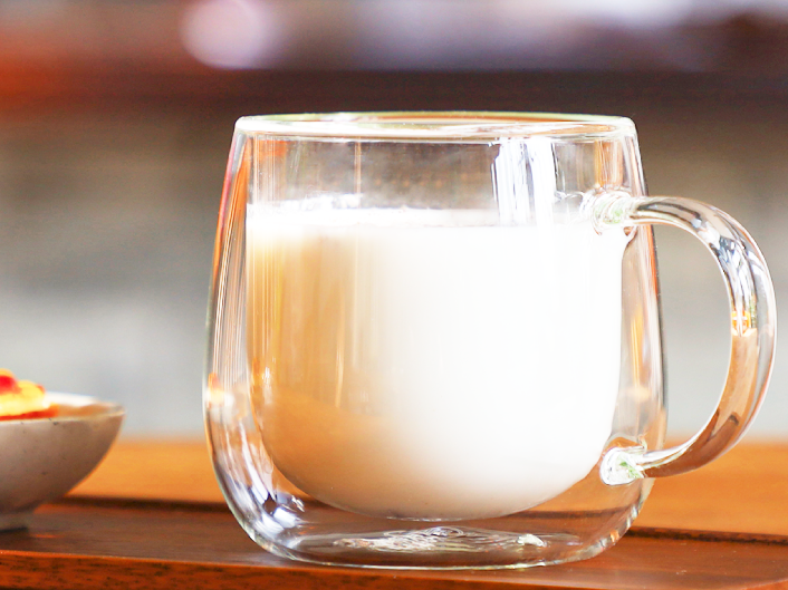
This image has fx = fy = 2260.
Operator: Camera distance of the mug handle at column 743, row 330? I need it in centimetres.
Robot: 47.9 centimetres.
Operator: For my lab report, what is the width of the double wall glass mug at column 454, row 336? I need it in centimetres.
Robot: I'd estimate 12.0 centimetres.
Operator: Depth estimate for the mug rim, please. I need it in centimetres.
Robot: Around 47.7 centimetres.
Operator: what is distance of the white milk at column 431, row 358 to the camera
I need it in centimetres.
Robot: I'd say 47.5 centimetres.
